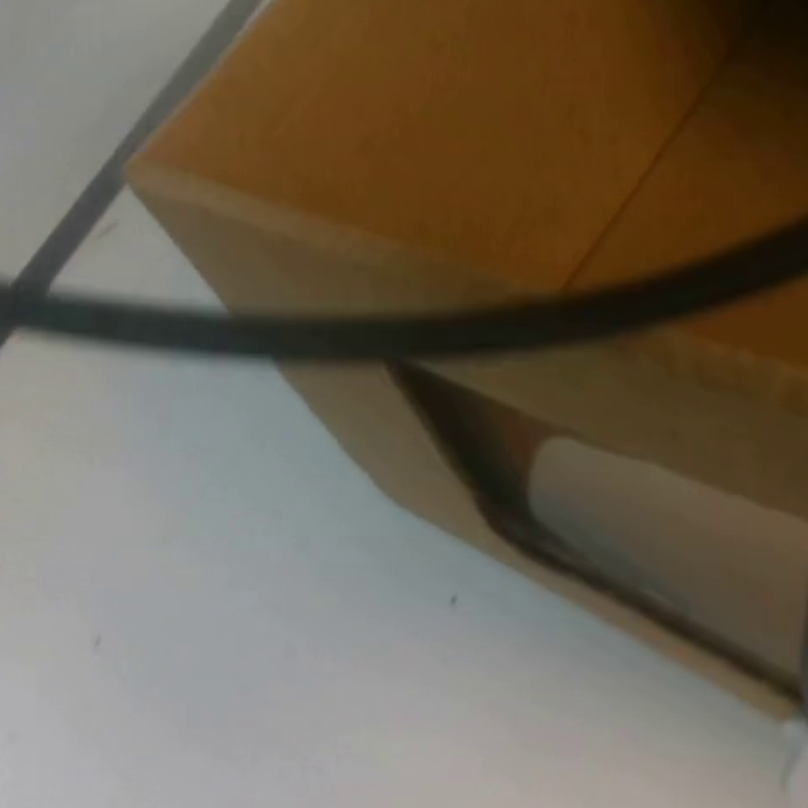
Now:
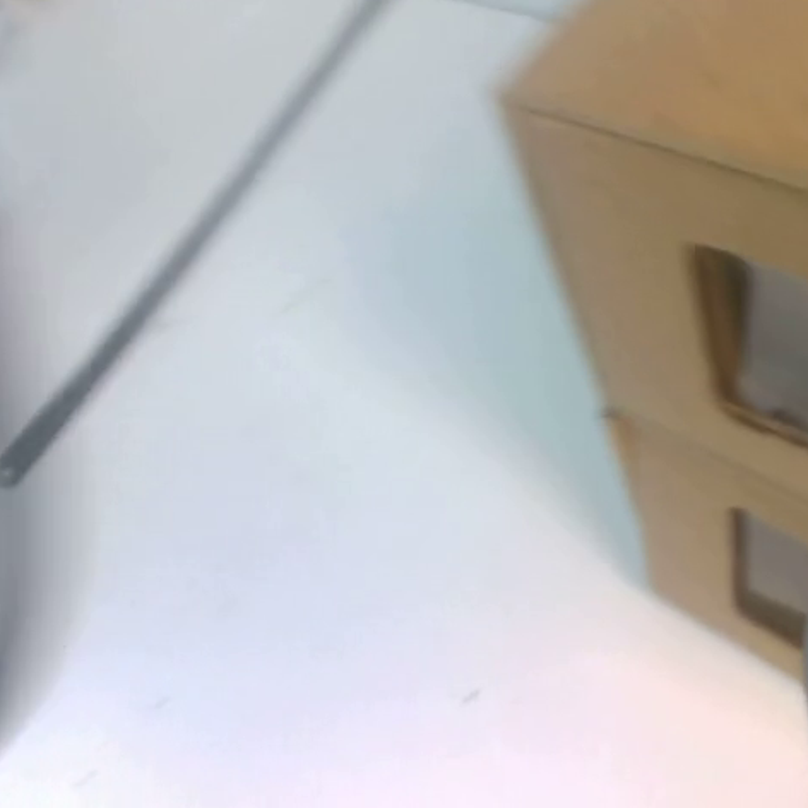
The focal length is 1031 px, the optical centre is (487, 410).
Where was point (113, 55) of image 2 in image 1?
out of view
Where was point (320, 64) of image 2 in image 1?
out of view
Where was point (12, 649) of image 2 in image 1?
out of view
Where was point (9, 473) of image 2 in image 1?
out of view
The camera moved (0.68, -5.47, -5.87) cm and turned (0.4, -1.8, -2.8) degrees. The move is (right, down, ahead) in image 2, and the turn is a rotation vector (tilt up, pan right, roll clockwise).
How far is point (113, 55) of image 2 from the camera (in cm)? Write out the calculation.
Same point in image 1: out of view, so can't triangulate
Estimated depth ≈ 96.7 cm
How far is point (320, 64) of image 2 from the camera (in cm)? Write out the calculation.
Same point in image 1: out of view, so can't triangulate
Estimated depth ≈ 86.4 cm
